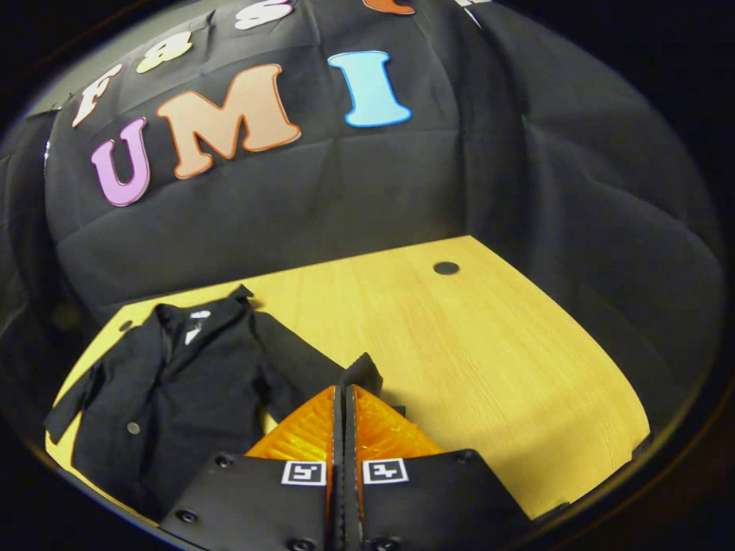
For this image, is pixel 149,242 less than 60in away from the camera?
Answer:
Yes.
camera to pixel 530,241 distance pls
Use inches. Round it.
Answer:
30in.
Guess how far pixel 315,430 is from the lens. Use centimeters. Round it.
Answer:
9cm.
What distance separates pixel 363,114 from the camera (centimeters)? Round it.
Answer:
54cm.
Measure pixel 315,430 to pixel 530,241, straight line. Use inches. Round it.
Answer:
35in.
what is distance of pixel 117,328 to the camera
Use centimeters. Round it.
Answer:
49cm.
